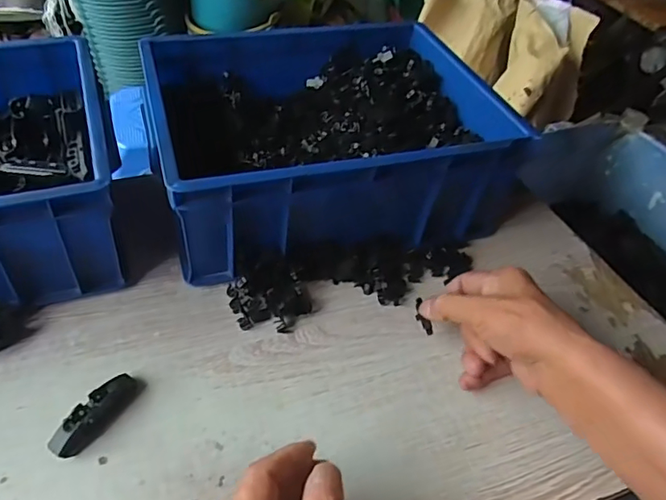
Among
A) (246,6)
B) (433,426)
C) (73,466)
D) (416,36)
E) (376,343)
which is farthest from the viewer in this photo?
(246,6)

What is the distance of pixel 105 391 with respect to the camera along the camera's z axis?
1.248 feet

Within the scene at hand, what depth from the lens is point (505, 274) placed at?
0.43 metres

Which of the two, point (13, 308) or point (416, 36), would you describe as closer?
point (13, 308)

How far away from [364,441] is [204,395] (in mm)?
129

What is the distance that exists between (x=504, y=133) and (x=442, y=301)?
195mm

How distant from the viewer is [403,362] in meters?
0.45

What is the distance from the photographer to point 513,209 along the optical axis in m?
0.58

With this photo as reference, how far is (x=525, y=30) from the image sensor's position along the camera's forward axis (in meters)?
1.36

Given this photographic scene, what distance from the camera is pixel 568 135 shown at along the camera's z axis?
0.87 meters

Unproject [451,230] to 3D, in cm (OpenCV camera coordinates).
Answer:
(11.7, -2.0, 53.1)

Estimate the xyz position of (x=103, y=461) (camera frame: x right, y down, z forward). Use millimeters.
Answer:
(-165, 152, 360)

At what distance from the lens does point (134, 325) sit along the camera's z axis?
442 mm

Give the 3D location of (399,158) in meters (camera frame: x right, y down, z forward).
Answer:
(0.055, -0.077, 0.441)

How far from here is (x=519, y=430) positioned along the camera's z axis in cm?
42.2

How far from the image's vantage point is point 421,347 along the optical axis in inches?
18.20

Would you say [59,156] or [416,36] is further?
[416,36]

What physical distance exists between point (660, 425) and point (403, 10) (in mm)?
2303

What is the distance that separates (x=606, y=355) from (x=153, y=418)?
1.057 feet

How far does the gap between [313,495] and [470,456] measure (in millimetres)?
155

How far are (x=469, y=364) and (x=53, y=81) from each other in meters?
0.50

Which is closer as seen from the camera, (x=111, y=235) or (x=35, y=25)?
(x=111, y=235)

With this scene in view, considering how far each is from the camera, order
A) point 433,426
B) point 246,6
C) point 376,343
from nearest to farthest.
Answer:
point 433,426 < point 376,343 < point 246,6
